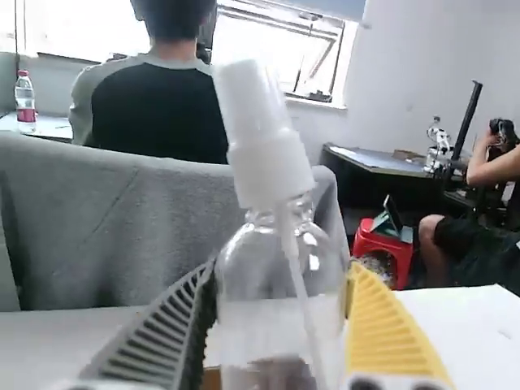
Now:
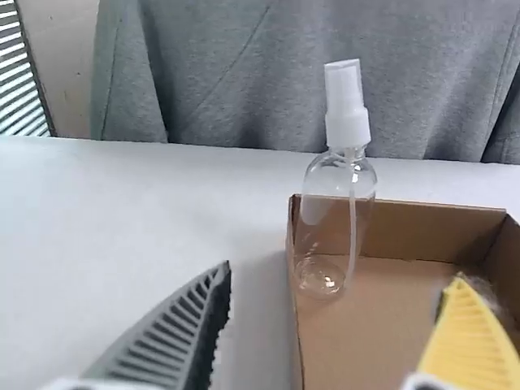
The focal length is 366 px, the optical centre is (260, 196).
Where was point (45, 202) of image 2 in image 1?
out of view
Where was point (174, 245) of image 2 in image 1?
out of view
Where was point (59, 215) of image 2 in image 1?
out of view
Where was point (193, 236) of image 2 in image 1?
out of view
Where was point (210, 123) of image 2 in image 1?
[63, 286]
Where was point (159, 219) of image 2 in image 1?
out of view
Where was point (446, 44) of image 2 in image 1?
hidden
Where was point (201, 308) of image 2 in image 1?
on the gripper
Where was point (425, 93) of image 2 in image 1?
hidden
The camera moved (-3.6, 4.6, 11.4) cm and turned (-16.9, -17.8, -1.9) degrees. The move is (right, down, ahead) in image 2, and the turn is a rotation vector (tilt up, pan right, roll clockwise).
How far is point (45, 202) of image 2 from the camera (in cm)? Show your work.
Same point in image 1: out of view, so can't triangulate
Depth ≈ 35.3 cm
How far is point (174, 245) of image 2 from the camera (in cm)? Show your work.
Same point in image 1: out of view, so can't triangulate
Depth ≈ 31.1 cm
